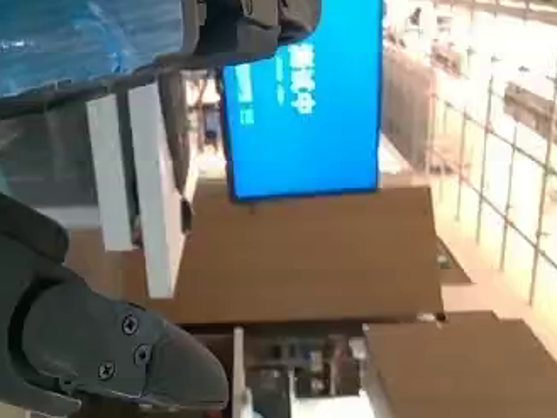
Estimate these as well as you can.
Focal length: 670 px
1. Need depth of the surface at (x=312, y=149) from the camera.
About 156.5 centimeters.
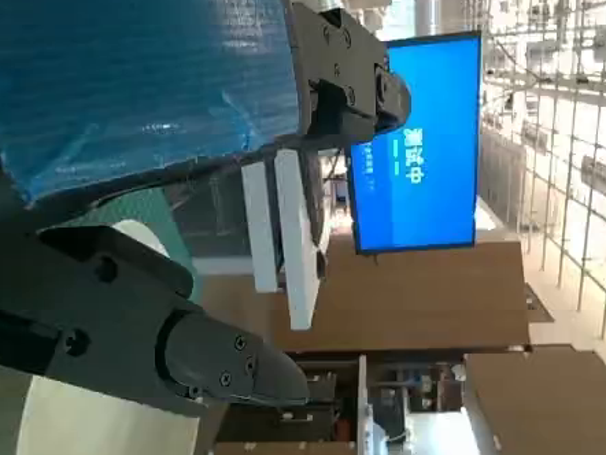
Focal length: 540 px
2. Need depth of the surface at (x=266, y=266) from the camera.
About 158.1 centimeters.
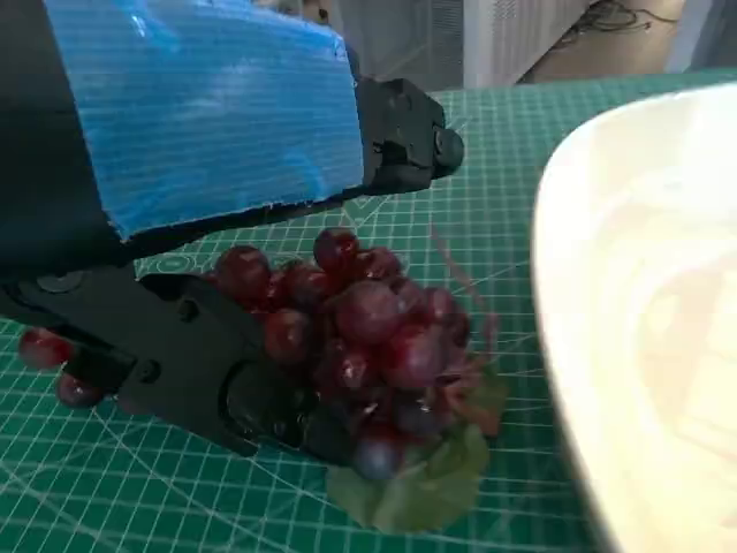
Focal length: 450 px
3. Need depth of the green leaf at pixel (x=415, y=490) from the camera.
About 14.3 centimeters.
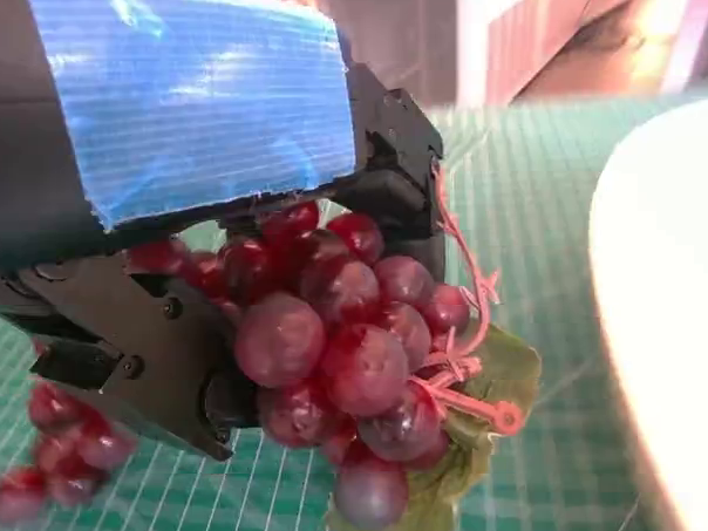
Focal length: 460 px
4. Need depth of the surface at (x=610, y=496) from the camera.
About 12.7 centimeters.
